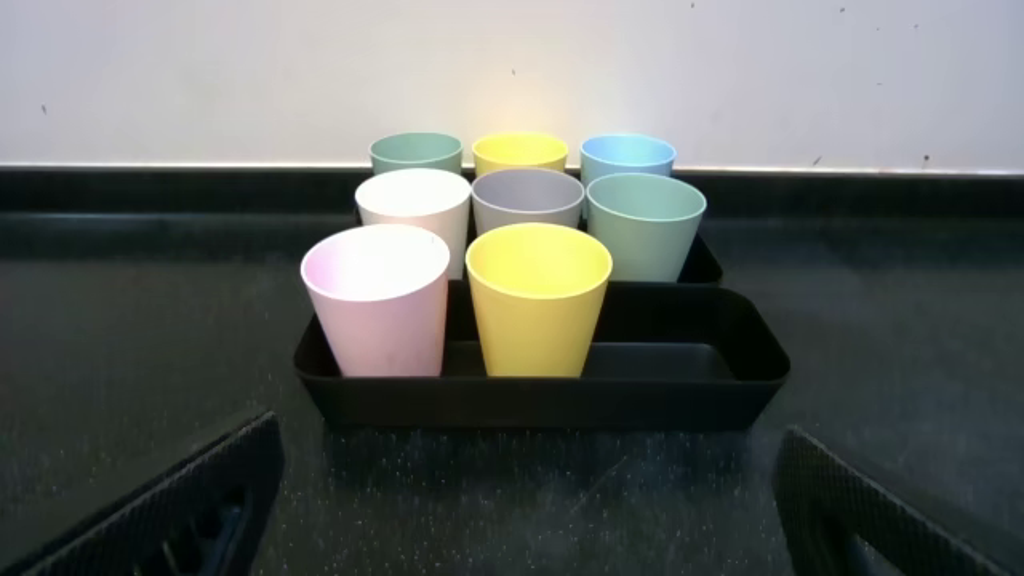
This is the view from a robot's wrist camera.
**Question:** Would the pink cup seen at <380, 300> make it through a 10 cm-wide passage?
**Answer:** yes

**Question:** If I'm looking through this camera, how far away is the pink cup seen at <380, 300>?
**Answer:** 0.238 m

